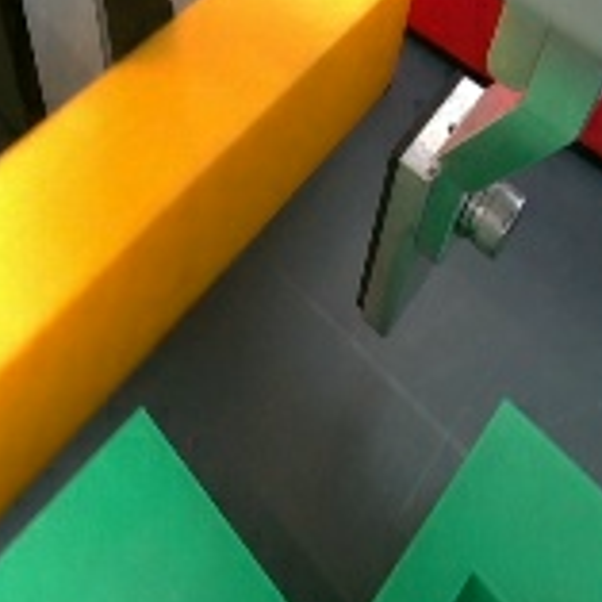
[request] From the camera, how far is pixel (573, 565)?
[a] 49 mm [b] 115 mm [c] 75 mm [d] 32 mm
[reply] b
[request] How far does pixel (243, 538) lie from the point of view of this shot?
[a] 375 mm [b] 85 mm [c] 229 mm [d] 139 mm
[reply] d
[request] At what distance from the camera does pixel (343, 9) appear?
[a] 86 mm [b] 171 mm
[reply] b
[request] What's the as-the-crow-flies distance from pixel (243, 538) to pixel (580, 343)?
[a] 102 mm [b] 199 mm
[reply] a
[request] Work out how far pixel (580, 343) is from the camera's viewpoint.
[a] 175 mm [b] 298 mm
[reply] a
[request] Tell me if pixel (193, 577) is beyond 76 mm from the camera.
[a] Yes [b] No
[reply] a
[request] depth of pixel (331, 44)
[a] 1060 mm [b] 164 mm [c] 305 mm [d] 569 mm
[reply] b
